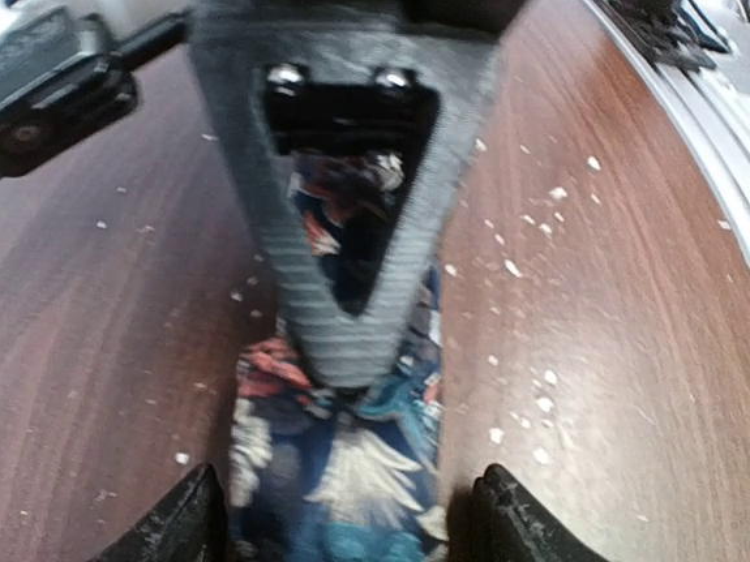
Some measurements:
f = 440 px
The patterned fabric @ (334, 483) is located 20 millimeters from the end effector's fingertips.
